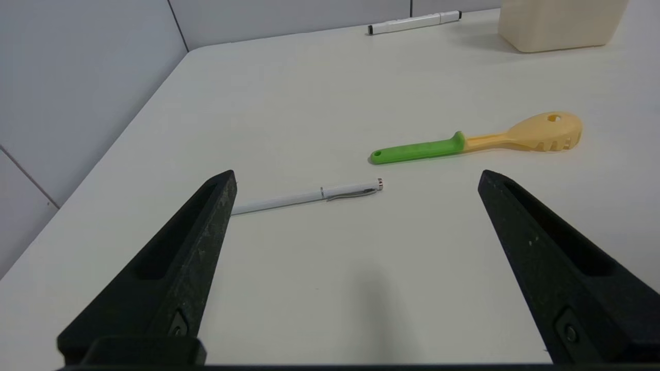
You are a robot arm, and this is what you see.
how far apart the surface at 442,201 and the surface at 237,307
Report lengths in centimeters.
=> 16
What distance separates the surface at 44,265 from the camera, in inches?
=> 10
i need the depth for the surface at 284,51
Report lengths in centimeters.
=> 52
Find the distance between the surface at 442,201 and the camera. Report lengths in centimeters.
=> 24
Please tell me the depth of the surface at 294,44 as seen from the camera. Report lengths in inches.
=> 21
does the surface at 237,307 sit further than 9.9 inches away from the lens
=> No.
